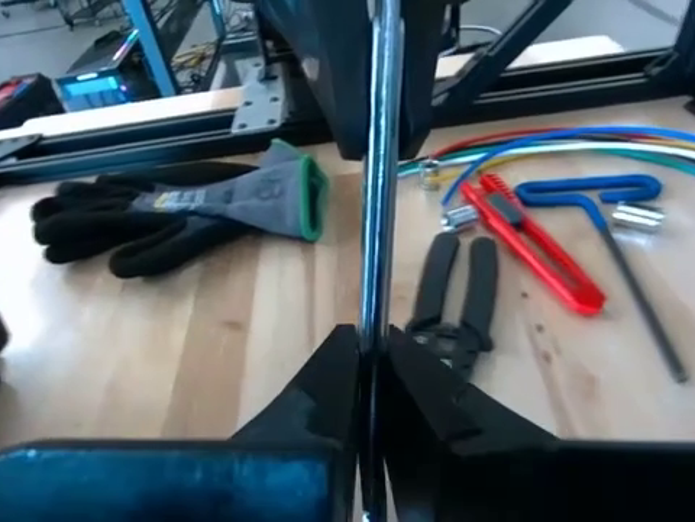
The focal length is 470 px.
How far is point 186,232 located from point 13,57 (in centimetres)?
459.6

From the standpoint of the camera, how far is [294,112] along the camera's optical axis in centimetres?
46.9

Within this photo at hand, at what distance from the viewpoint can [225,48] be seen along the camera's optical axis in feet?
8.26

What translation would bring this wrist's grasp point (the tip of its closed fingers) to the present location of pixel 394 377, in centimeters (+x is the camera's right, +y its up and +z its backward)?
(0.3, 0.0, 2.8)

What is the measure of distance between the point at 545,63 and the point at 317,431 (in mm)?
526

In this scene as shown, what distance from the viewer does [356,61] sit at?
8.1 cm

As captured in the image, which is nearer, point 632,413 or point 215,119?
point 632,413

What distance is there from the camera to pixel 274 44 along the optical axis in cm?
43.8

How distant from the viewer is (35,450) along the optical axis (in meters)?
0.03

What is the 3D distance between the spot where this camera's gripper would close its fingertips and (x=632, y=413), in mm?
194

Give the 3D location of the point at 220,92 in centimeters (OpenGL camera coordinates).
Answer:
(-16.6, 22.0, -60.6)

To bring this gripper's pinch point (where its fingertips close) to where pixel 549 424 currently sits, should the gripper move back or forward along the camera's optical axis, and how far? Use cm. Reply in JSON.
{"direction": "forward", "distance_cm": 12.8}

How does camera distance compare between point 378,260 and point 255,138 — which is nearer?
point 378,260

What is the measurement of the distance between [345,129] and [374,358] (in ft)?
0.14

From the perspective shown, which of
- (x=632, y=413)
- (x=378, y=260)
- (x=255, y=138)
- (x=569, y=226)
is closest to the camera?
(x=378, y=260)

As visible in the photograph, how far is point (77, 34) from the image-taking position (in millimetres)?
4033

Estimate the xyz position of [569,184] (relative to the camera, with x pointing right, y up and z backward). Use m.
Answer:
(0.169, 0.058, -0.365)

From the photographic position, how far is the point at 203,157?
0.47 meters

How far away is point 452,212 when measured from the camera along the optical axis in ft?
1.15

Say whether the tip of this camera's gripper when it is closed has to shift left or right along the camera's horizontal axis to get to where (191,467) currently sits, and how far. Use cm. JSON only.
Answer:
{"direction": "left", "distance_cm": 1.7}

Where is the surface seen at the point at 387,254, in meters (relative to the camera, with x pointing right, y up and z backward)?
(0.007, 0.001, -0.084)

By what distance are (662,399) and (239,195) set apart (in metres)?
0.31

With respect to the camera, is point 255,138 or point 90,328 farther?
point 255,138

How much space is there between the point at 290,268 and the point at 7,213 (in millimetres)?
317

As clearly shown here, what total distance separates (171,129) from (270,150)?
0.14 m

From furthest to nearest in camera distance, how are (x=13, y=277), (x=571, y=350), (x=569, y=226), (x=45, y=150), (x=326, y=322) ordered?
(x=45, y=150) > (x=13, y=277) > (x=569, y=226) > (x=326, y=322) > (x=571, y=350)

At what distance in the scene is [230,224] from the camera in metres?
0.36
